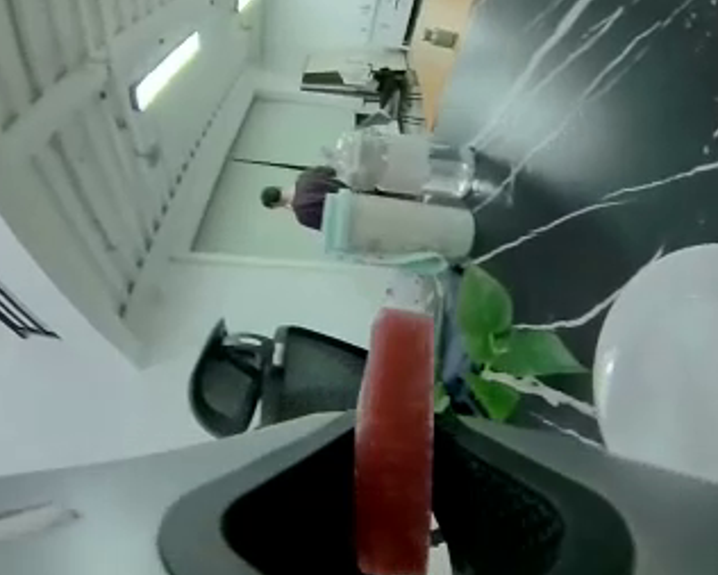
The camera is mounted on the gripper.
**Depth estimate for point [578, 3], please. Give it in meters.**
0.208 meters

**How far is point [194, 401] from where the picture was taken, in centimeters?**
73.0 centimeters

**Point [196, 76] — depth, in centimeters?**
366.8 centimeters

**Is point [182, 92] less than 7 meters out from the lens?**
Yes

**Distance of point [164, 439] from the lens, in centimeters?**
265.6 centimeters

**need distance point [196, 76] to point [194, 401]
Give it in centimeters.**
441.5 centimeters

